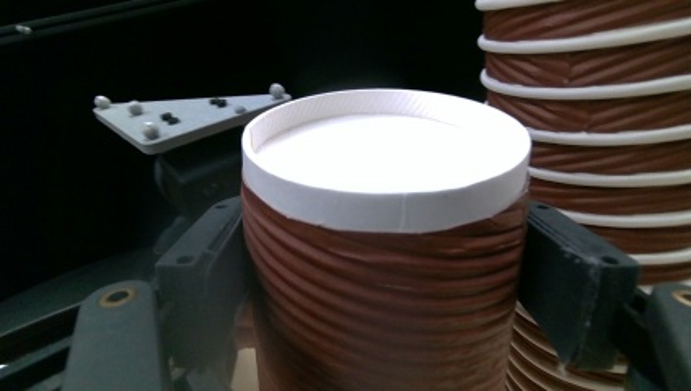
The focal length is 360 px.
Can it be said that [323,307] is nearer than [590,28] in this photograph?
Yes

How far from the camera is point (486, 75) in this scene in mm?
142

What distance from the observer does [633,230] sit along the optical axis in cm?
11.7

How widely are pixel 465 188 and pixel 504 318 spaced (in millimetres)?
36

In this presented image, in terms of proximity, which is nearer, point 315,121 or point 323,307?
point 323,307

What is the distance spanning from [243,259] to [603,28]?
4.46 inches

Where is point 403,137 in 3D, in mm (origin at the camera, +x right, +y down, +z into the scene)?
(14, -14, 85)

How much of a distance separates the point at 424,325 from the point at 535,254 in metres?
0.034

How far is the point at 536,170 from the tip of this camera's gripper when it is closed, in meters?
0.062

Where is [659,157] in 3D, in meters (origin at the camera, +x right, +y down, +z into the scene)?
(0.093, -0.011, 0.104)

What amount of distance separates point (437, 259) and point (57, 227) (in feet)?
1.676

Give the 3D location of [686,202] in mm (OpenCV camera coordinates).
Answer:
(106, 3, 109)

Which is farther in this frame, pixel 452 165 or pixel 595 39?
pixel 595 39

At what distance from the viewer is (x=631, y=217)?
0.114 m

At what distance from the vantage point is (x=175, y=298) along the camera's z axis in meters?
0.066

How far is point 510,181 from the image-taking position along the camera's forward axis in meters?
0.065

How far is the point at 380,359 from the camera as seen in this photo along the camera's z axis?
0.226 feet

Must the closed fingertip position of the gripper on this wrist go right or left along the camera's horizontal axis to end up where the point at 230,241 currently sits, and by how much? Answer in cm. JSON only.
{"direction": "left", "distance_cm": 3.4}

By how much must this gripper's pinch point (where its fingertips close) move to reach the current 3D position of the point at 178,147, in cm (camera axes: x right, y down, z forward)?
(-8.2, -2.7, 4.4)

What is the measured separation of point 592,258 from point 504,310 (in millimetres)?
20

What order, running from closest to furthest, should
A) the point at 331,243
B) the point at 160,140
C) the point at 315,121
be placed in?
the point at 331,243 → the point at 315,121 → the point at 160,140

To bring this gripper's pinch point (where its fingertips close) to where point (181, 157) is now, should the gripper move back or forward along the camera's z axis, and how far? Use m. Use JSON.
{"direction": "forward", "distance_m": 0.041}

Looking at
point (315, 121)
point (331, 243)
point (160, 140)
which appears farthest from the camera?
point (160, 140)

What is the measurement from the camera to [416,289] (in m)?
0.064

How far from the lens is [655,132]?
0.330 feet

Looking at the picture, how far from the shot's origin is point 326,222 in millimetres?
61
